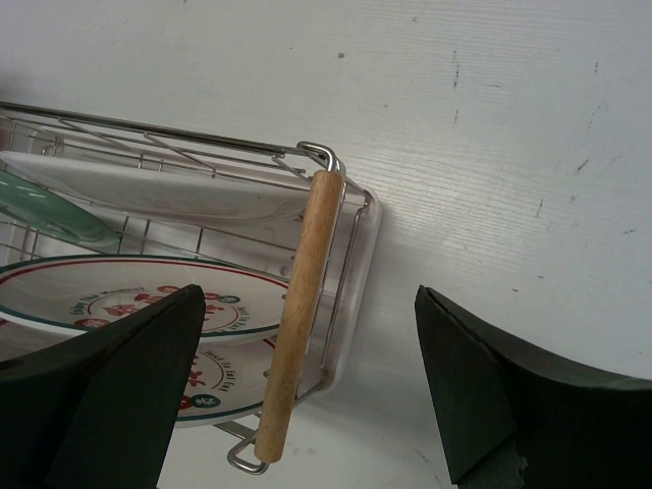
(1) In the camera's frame, with x right, y down, z forward, what is the (x, y, z) position of the wooden handle in mm?
Solution: (-2, -20, 188)
